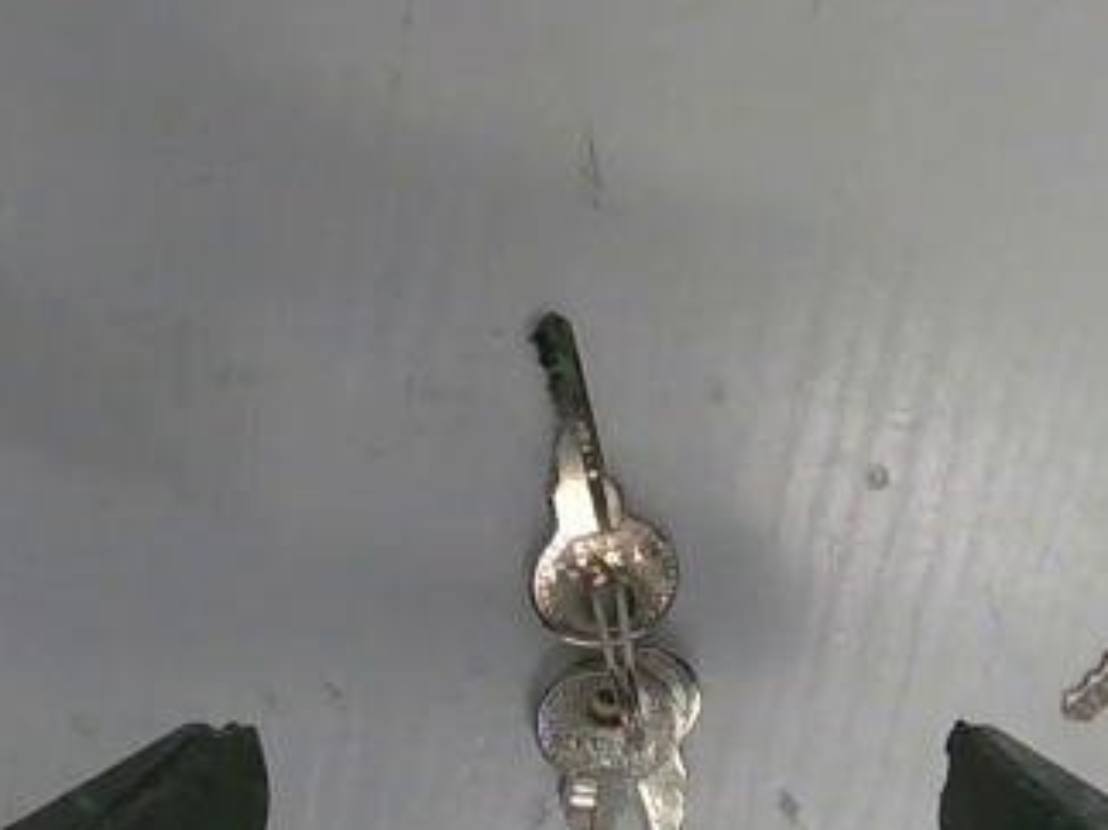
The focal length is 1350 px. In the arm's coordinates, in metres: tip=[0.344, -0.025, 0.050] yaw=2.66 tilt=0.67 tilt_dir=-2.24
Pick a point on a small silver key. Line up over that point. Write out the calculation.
Small silver key: at (605, 752)
Spot straight below the gripper: (565, 668)
Offset right in the image ~ 0.006 m
Offset up in the image ~ -0.012 m
Image right, in the arm's axes = (cos(yaw), sin(yaw)) = (cos(2.66), sin(2.66)) = (-0.886, 0.463)
Image up, in the arm's axes = (-sin(yaw), cos(yaw)) = (-0.463, -0.886)
Move = offset right * image right + offset up * image up = 0.006 * (-0.886, 0.463) + (-0.012) * (-0.463, -0.886) = (0.000, 0.013) m
New position = tip + move = (0.344, -0.025) + (0.000, 0.013) = (0.344, -0.012) m
Distance to move = sqrt(0.000**2 + 0.013**2) = 0.013 m
Lined up already (within 0.02 m)? 0.013 < 0.02, so yes
